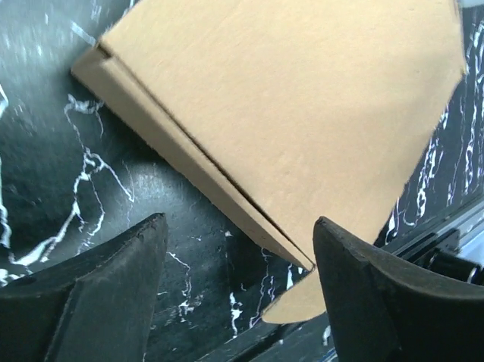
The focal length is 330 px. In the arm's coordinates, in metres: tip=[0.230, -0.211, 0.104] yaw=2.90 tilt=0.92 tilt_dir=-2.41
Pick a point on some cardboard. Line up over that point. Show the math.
Cardboard: at (282, 93)
Going straight down, the gripper lands at: (164, 193)
Gap right in the picture ~ 0.041 m
Gap up in the picture ~ 0.062 m
Picture right, in the arm's axes = (cos(yaw), sin(yaw)) = (cos(2.90), sin(2.90)) = (-0.971, 0.239)
Picture up, in the arm's axes = (-sin(yaw), cos(yaw)) = (-0.239, -0.971)
Move = gap right * picture right + gap up * picture up = 0.041 * (-0.971, 0.239) + 0.062 * (-0.239, -0.971) = (-0.055, -0.050) m
Target = tip + move = (0.230, -0.211) + (-0.055, -0.050) = (0.175, -0.261) m
Length of the move = sqrt((-0.055)**2 + (-0.050)**2) = 0.074 m
Lined up before moving (within 0.02 m)? 0.074 >= 0.02, so no
